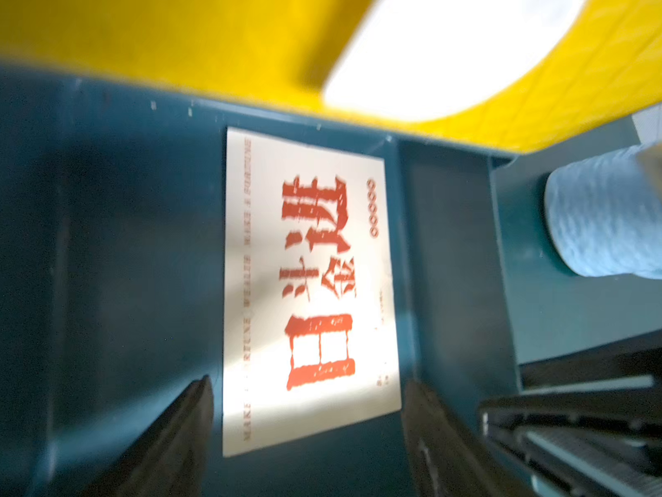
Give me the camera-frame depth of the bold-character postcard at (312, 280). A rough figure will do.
15 cm
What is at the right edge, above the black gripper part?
a pale blue ribbed roll
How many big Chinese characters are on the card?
four
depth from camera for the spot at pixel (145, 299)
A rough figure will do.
12 cm
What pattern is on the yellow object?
a grid of small squares
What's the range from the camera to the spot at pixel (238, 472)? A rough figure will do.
12 cm
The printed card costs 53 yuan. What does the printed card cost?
53 yuan
